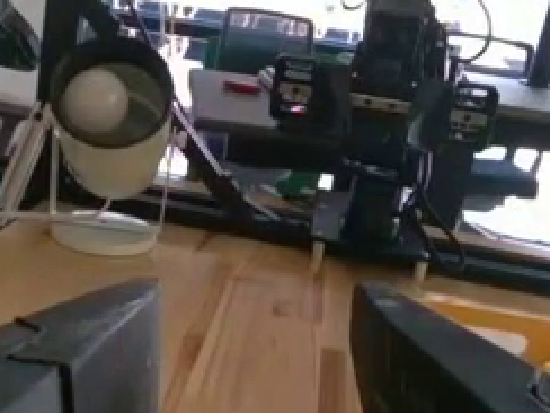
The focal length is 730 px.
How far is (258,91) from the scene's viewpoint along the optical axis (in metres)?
1.354

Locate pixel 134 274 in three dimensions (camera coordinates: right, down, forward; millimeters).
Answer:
(-127, 60, 646)

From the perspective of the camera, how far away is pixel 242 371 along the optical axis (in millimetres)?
521

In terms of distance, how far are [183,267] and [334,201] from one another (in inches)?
9.69

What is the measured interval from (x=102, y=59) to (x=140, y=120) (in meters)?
0.068

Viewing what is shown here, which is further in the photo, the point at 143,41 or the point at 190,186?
the point at 190,186

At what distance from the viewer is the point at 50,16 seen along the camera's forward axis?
2.438 feet

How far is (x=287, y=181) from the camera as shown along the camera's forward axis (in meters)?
1.036

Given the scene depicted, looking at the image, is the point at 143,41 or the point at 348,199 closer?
the point at 143,41

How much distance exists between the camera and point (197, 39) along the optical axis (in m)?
3.504

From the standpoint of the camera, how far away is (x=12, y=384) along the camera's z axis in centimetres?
6.4

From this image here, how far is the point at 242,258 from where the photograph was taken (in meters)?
0.733

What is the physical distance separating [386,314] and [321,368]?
0.466 metres

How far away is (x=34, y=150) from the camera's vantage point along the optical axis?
0.726 meters

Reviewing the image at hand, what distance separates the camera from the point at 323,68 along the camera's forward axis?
24.53 inches

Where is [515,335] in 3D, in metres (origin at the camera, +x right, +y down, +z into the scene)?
(0.155, 0.083, 0.500)

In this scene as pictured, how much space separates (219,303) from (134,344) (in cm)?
53.8

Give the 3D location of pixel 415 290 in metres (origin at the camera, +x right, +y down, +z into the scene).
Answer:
(0.133, 0.080, 0.730)

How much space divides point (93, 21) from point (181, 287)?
303 millimetres

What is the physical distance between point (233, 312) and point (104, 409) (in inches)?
21.34
